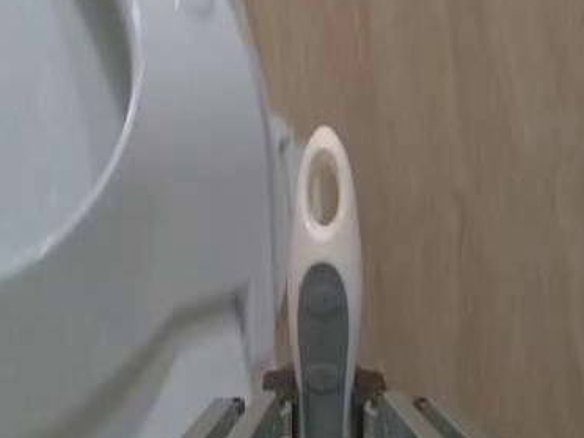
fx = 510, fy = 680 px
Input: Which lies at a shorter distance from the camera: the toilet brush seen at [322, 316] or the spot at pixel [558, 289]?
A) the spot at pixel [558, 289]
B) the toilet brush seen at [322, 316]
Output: B
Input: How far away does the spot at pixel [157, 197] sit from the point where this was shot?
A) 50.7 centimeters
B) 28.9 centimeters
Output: B
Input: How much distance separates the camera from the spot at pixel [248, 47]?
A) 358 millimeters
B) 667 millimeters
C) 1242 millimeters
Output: A
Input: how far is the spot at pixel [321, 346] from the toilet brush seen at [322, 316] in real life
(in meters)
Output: 0.007 meters
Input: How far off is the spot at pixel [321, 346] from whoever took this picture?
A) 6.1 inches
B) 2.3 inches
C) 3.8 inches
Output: A
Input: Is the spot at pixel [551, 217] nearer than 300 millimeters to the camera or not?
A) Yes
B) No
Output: B
